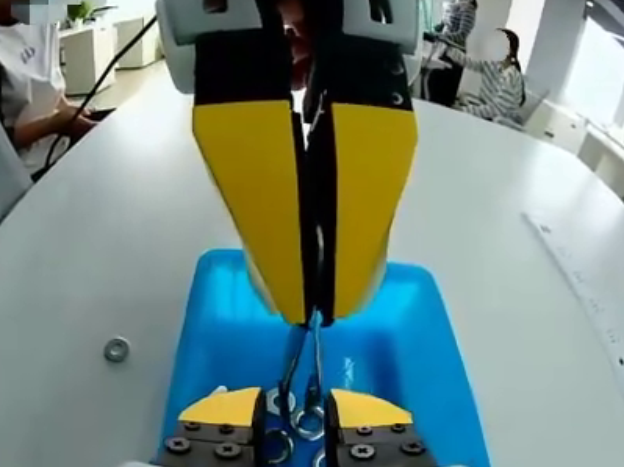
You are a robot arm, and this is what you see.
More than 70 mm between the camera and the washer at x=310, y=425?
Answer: Yes
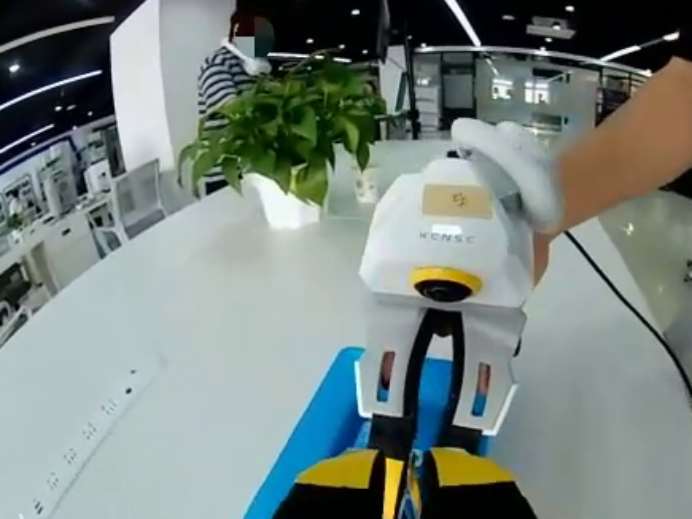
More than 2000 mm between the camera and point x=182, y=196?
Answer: Yes
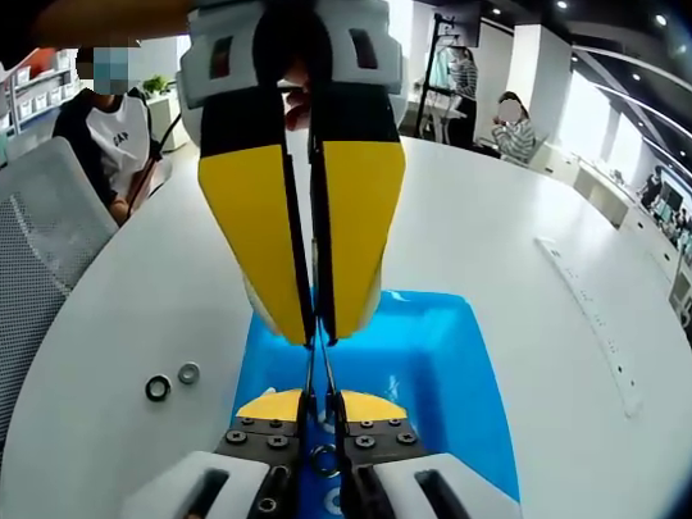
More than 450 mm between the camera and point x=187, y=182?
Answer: No
